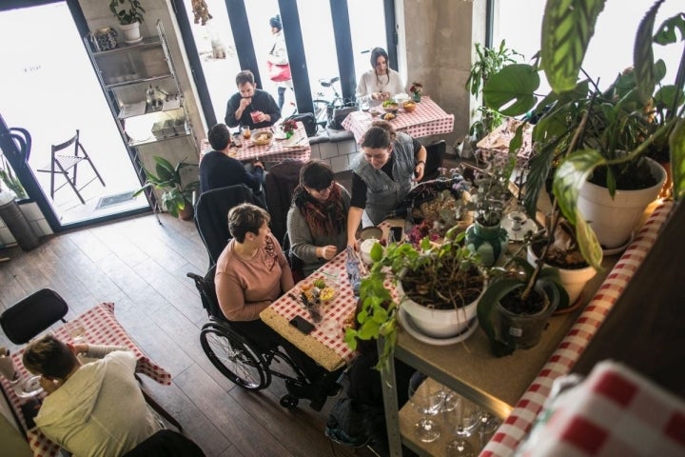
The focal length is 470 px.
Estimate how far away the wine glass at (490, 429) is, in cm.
162.6
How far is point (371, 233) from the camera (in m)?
2.727
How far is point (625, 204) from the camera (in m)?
1.255
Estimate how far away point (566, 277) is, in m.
1.157
